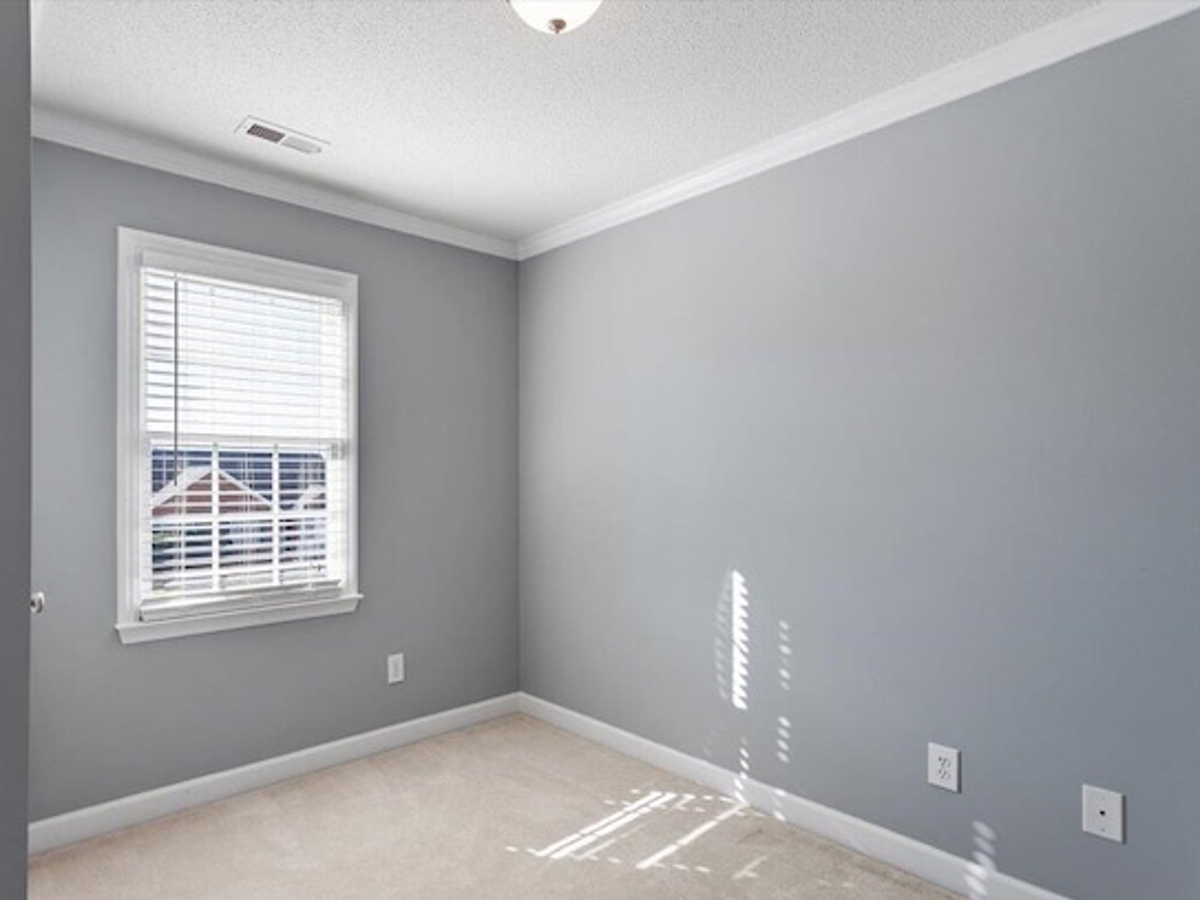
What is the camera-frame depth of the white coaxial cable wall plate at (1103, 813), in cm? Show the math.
Edge pixels: (1103, 787), (1103, 839)
Real span across the view ≈ 13.9 cm
Span in pixels = 839 - 787 = 52 px
Focal length ≈ 720 px
Depth = focal length × real span / span in pixels = 720 × 13.9 / 52 = 192.5 cm
